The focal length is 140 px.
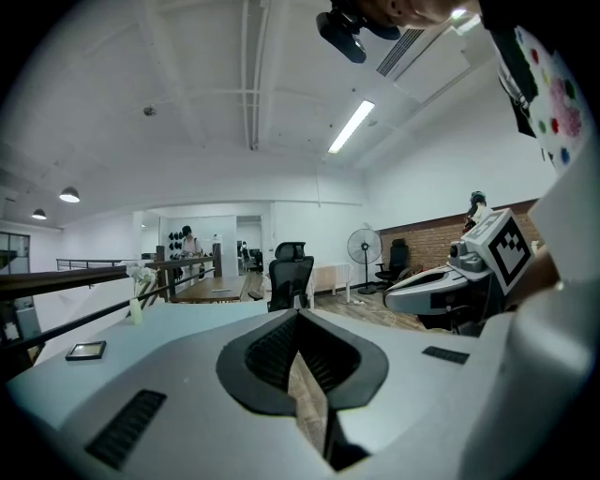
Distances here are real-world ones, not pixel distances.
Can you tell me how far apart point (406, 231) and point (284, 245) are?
2750 mm

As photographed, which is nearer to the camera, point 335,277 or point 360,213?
point 335,277

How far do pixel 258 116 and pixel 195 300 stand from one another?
291.8cm

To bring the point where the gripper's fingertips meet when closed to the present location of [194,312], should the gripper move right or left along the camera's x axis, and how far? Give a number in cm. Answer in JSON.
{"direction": "left", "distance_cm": 60.2}

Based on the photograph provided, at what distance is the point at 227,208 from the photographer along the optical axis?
4.389 meters

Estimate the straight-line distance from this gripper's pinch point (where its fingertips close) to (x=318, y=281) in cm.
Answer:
228.4

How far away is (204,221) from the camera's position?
4.416 metres

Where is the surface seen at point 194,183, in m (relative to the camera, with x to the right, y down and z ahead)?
(-2.275, -1.271, 2.591)

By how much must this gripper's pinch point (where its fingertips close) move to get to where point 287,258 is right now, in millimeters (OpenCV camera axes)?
(-99, 107, 1150)

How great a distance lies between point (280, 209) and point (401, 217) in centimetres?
262.7

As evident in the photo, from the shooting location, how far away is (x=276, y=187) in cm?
298.5

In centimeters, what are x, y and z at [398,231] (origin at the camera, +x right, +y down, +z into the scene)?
(225.1, -21.0, 273.0)

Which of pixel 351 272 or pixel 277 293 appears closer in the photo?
pixel 277 293

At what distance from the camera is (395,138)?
2.300m

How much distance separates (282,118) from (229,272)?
15.217 ft

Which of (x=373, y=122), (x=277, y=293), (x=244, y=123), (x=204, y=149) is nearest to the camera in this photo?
(x=277, y=293)

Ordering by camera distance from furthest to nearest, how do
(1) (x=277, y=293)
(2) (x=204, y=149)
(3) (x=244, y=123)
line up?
(2) (x=204, y=149) → (3) (x=244, y=123) → (1) (x=277, y=293)

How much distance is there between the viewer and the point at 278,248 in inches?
49.97

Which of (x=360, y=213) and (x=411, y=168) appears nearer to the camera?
(x=411, y=168)

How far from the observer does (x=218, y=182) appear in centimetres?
272.4

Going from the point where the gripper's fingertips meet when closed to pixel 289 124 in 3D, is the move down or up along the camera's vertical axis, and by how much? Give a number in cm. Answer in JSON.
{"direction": "up", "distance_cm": 236.1}

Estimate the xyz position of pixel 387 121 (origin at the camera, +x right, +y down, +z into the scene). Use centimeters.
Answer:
(158.2, -209.5, 177.6)

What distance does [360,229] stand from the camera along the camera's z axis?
3.144 meters

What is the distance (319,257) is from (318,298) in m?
0.892

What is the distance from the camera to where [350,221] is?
3351mm

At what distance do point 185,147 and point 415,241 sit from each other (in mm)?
5565

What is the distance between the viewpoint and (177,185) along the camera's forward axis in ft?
8.156
